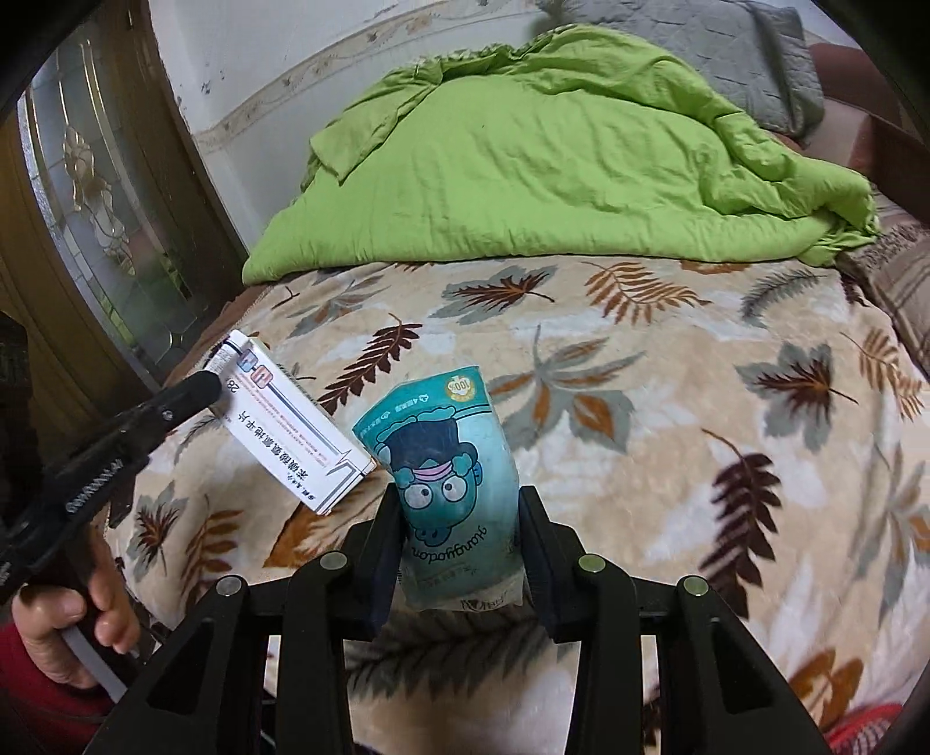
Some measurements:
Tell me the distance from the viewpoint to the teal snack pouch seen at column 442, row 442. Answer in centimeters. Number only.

10.9

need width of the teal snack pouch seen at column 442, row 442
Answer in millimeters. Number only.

38

